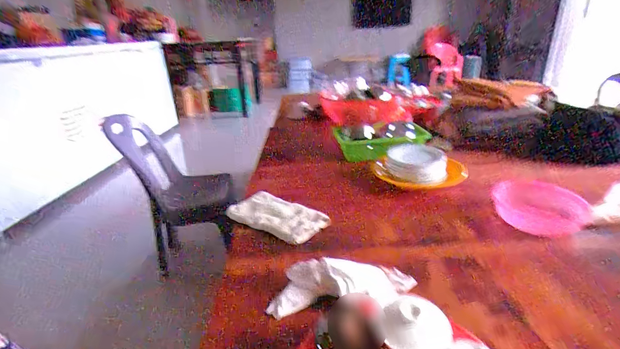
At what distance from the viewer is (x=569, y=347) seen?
1.387 ft

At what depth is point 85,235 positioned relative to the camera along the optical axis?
1616 millimetres

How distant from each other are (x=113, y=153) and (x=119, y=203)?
0.64 m

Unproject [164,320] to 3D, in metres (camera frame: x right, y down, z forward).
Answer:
(-0.646, 0.646, 1.427)

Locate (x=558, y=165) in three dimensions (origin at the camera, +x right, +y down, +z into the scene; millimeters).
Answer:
(744, -26, 965)

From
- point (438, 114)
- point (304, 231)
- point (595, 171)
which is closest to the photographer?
point (304, 231)

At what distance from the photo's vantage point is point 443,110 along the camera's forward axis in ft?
4.32

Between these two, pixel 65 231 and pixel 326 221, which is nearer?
pixel 326 221

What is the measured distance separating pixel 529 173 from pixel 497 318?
2.128ft

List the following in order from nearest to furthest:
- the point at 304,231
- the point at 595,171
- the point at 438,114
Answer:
the point at 304,231, the point at 595,171, the point at 438,114

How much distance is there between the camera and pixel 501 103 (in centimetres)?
112.3

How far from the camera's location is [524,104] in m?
1.09

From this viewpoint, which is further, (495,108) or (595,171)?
(495,108)

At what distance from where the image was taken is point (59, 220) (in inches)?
63.71

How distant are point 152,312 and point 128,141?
798mm

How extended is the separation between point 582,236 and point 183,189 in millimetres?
1270

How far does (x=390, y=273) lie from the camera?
0.53 m

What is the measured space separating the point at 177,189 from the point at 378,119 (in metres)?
0.88

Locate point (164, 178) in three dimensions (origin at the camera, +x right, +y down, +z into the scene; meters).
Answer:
(-0.610, 0.018, 1.348)

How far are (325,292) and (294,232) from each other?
18.0cm

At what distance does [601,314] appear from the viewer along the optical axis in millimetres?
487

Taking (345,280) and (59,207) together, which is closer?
(345,280)

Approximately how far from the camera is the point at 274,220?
74.3 centimetres
